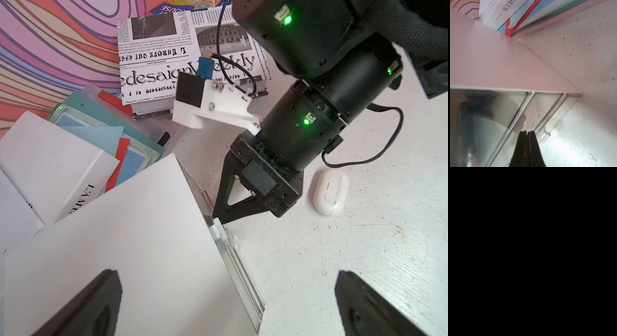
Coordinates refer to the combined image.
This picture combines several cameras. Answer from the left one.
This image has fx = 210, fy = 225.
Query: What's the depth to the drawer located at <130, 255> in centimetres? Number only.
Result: 16.9
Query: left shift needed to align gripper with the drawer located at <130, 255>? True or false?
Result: true
